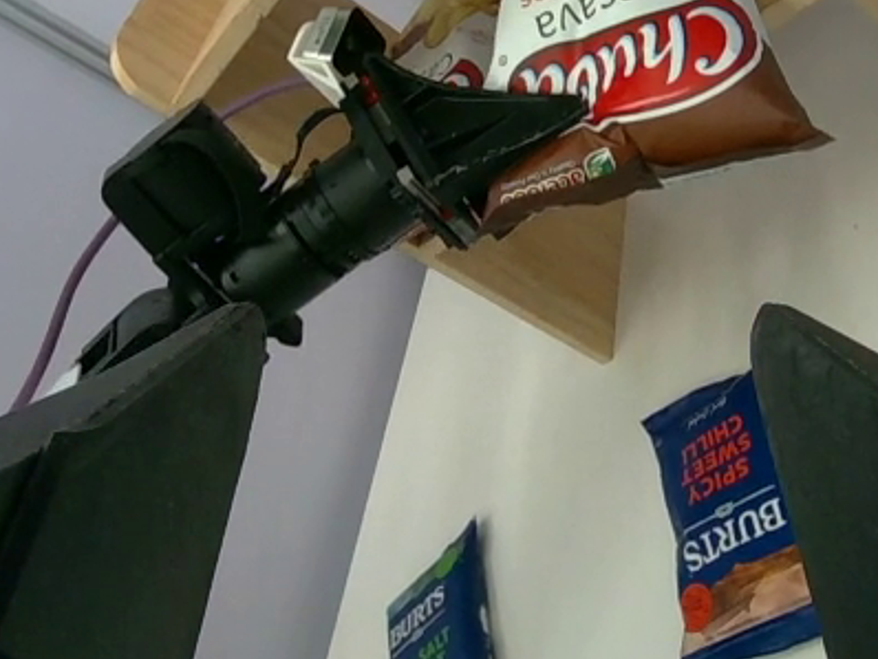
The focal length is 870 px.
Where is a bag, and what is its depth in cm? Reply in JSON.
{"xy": [742, 587], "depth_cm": 52.3}
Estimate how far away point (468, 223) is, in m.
0.444
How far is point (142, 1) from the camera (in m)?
0.617
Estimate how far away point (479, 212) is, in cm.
45.3
